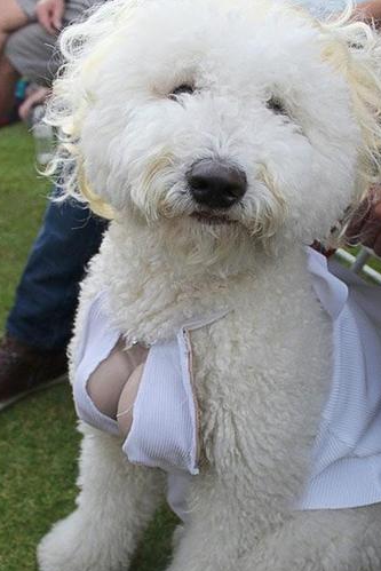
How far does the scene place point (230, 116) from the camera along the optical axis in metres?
1.11

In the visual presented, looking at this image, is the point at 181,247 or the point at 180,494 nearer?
the point at 181,247

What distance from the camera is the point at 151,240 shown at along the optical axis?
4.03ft

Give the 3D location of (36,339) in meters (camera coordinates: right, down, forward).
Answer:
(-0.44, 0.15, 2.16)

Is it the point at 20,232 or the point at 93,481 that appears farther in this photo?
the point at 20,232

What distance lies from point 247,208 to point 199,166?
3.5 inches

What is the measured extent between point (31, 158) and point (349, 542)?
3.46m

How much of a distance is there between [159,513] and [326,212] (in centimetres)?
102

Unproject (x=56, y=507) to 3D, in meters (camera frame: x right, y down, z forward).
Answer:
(-0.33, 0.55, 1.86)

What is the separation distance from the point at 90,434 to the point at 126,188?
0.64m

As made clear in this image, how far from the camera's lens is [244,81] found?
1141mm

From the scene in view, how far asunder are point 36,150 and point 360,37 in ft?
11.0

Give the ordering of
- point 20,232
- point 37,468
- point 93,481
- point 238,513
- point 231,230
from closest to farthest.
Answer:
1. point 231,230
2. point 238,513
3. point 93,481
4. point 37,468
5. point 20,232

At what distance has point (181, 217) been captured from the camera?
110 centimetres

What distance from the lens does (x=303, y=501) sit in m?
1.33

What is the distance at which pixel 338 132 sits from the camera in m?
1.17

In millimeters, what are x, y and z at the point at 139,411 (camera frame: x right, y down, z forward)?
(-84, 205, 1232)

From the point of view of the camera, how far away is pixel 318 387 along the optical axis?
4.37ft

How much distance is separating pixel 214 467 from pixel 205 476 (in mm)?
44

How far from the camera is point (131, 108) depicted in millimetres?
1134

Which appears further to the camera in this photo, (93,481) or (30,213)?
(30,213)

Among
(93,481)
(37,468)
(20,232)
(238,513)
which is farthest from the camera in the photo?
(20,232)

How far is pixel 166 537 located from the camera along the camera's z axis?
1.81 meters
